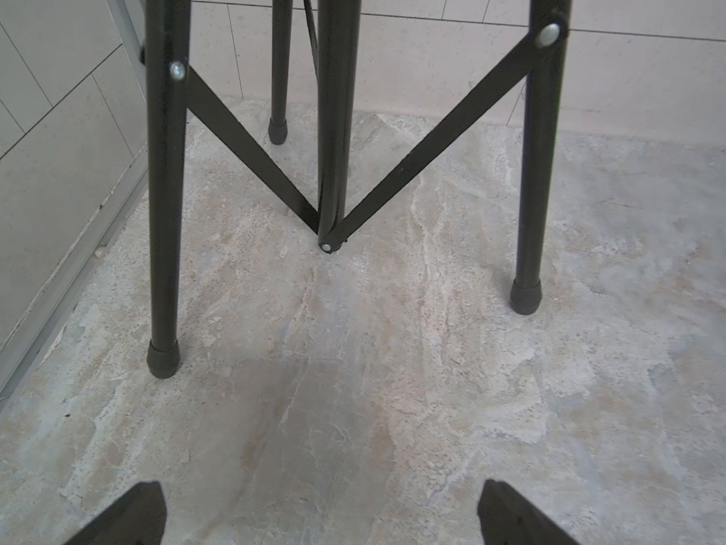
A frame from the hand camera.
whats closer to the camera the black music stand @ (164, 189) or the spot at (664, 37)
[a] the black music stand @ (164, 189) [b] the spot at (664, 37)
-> a
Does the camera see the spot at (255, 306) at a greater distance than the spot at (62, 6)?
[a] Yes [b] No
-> b
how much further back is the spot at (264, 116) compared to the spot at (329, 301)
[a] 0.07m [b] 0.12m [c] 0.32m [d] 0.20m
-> b
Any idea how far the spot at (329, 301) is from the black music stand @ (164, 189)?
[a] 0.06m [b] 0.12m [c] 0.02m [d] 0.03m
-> b
